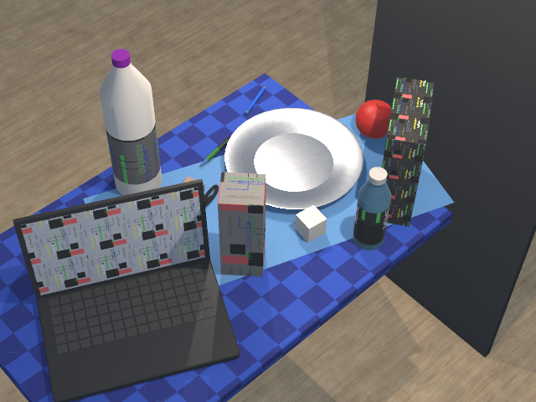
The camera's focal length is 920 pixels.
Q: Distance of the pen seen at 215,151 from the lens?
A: Roughly 1.77 metres
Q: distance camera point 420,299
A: Roughly 2.64 metres
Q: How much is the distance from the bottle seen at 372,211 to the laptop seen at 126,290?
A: Roughly 0.44 metres
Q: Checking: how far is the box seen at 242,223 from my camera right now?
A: Roughly 1.48 metres
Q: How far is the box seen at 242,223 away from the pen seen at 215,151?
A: Roughly 0.32 metres
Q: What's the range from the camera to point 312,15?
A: Roughly 3.51 metres
